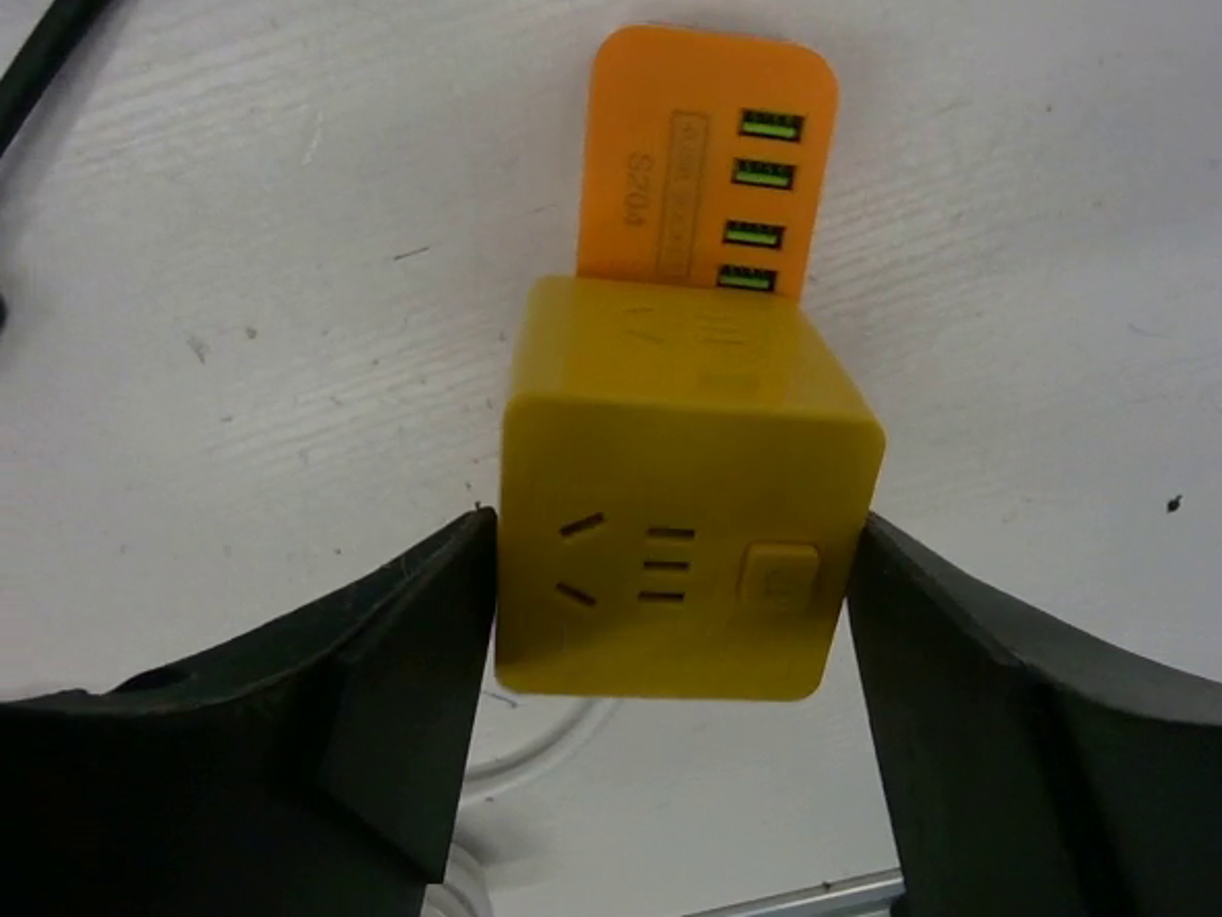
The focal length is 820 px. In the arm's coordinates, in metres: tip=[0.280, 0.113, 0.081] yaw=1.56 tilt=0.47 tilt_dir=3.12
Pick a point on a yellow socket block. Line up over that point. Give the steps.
Yellow socket block: at (690, 467)
Where the gripper would land: (669, 531)
Gap right in the image ≈ 0.004 m
Gap up in the image ≈ 0.020 m
Image right, in the arm's axes = (cos(yaw), sin(yaw)) = (cos(1.56), sin(1.56)) = (0.011, 1.000)
Image up, in the arm's axes = (-sin(yaw), cos(yaw)) = (-1.000, 0.011)
Move = gap right * image right + gap up * image up = 0.004 * (0.011, 1.000) + 0.020 * (-1.000, 0.011) = (-0.020, 0.004) m
New position = tip + move = (0.280, 0.113) + (-0.020, 0.004) = (0.260, 0.117) m
Distance to move = sqrt((-0.020)^2 + 0.004^2) = 0.02040 m
Lined up before the move (within 0.02 m)? 0.02040 >= 0.02, so no
